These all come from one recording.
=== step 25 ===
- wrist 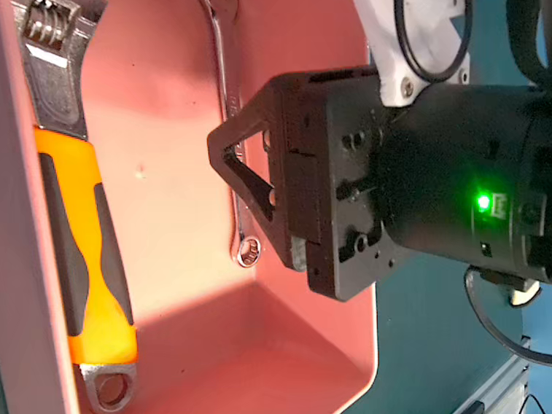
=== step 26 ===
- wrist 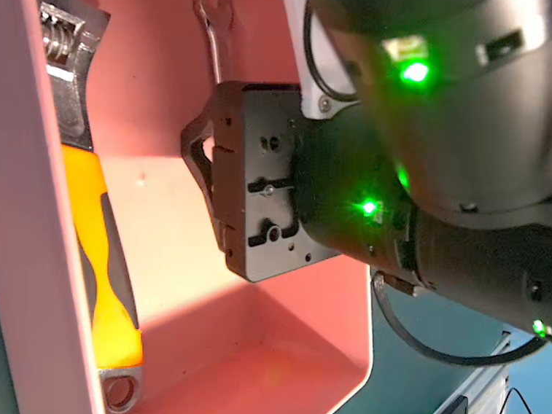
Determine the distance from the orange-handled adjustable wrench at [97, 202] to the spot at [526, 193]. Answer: 17.6 centimetres
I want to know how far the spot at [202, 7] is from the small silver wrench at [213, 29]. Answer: I'd say 1.2 centimetres.
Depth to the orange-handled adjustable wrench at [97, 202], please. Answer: Maybe 22.1 centimetres.
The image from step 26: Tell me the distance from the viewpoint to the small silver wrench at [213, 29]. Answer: It's about 26.8 centimetres away.
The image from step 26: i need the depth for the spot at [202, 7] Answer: Around 26.1 centimetres.
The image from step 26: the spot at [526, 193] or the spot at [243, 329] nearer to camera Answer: That's the spot at [526, 193].
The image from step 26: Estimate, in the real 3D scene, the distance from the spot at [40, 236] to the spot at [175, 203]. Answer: 10.8 centimetres
